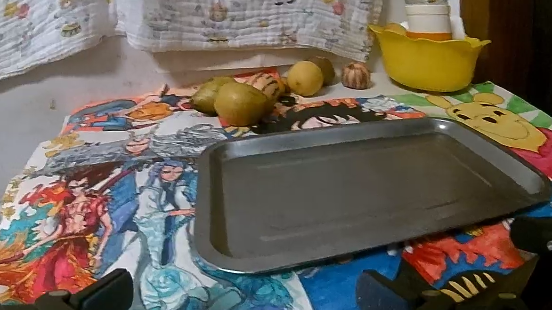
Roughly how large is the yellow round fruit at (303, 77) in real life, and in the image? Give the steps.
True size: about 5.5 cm
Endpoints: (292, 66), (317, 91)
Apparent size = sqrt((317 - 292)^2 + (91 - 66)^2) = 35 px
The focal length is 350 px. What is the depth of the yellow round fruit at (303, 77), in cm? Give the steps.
Distance from the camera = focal length * true size / apparent size = 350 * 5.5 / 35 = 55.0 cm
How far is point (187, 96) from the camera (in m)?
0.582
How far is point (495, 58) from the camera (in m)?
0.523
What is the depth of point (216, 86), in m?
0.461
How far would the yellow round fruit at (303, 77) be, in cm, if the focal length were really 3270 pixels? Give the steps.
Distance from the camera = focal length * true size / apparent size = 3270 * 5.5 / 35 = 513.9 cm
